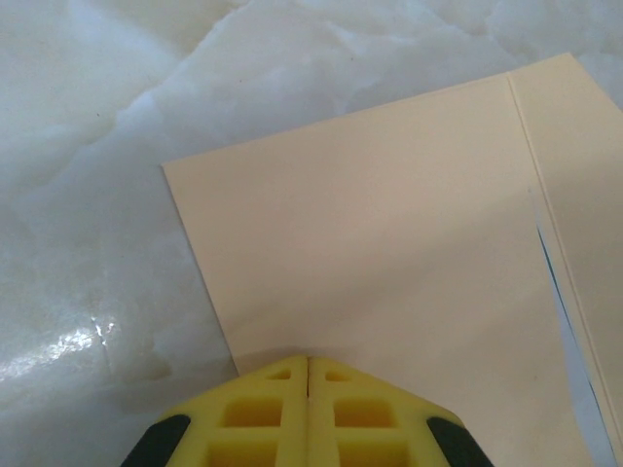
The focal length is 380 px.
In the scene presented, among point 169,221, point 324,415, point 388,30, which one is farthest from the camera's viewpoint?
point 388,30

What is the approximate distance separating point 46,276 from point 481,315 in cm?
11.1

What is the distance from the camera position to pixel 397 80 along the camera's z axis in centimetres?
10.8

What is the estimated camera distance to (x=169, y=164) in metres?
0.088

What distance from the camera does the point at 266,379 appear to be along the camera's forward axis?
3.06 inches

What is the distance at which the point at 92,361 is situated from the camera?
0.081m

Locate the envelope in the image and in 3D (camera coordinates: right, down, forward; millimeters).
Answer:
[389, 253], at (23, 5, 103)

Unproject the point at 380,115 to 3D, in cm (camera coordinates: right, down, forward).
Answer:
(2.1, -3.3, 10.5)

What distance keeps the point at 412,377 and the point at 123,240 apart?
3.19 inches

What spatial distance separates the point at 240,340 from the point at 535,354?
9.1 cm

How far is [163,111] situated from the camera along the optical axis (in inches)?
3.48

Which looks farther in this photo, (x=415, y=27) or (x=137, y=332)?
(x=415, y=27)

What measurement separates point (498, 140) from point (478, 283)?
45mm

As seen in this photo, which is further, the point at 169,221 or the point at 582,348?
the point at 582,348

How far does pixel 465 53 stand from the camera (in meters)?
0.116

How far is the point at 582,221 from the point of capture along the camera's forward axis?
128 millimetres

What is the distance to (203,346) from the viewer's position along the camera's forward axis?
88mm

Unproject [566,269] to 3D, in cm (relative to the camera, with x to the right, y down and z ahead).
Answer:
(8.5, 1.1, 12.3)
